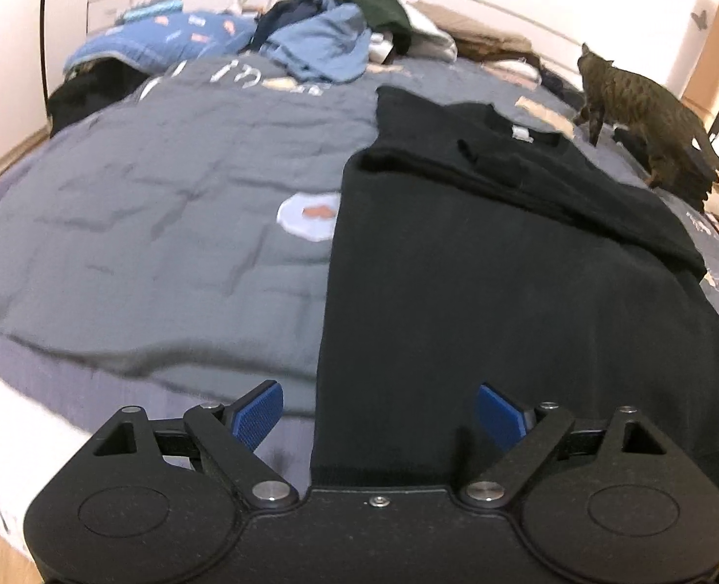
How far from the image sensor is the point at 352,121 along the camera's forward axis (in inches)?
17.78

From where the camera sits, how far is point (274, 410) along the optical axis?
0.411 feet

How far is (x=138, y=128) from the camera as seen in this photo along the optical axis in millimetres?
357

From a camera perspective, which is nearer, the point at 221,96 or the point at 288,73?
the point at 221,96

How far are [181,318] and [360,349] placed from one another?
111mm

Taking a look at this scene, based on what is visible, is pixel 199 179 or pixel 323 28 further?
pixel 323 28

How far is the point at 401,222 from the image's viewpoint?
29.7 centimetres

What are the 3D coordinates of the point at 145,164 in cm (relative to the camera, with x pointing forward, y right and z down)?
(30.7, -21.7, -12.7)

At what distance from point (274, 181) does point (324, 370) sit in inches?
8.03

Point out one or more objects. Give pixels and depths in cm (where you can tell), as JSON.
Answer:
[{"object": "tabby cat", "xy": [643, 107]}, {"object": "grey quilted bedspread", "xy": [164, 219], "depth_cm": 26.1}, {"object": "sweatshirt", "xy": [516, 288], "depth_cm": 27.5}, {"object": "blue patterned pillow", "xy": [164, 38], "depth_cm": 59.5}]

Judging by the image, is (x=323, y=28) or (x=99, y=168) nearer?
(x=99, y=168)

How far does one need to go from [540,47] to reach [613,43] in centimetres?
48.4

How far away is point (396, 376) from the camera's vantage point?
19.7cm

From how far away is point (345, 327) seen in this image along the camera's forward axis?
0.696 ft

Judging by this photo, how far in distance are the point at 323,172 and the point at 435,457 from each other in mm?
279

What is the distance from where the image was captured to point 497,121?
0.575 meters

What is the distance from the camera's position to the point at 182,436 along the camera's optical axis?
87 mm

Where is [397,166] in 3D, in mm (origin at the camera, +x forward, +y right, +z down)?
(354, 37, -127)
